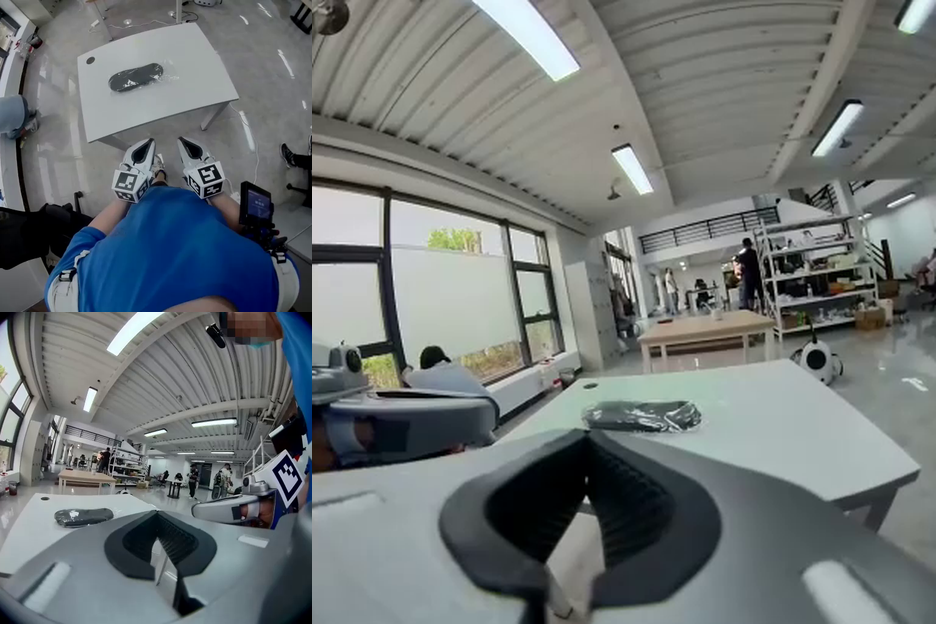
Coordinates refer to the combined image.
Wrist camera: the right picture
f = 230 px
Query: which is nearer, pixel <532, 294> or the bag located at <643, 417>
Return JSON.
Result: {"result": "bag located at <643, 417>"}
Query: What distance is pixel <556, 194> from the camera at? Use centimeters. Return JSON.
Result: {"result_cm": 326.7}
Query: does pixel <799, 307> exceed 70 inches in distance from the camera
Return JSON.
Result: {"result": true}
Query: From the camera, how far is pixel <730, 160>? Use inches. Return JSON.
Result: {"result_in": 122.8}
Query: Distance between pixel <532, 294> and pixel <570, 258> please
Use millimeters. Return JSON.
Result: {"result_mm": 1064}
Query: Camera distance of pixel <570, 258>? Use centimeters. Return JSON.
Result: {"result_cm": 407.1}
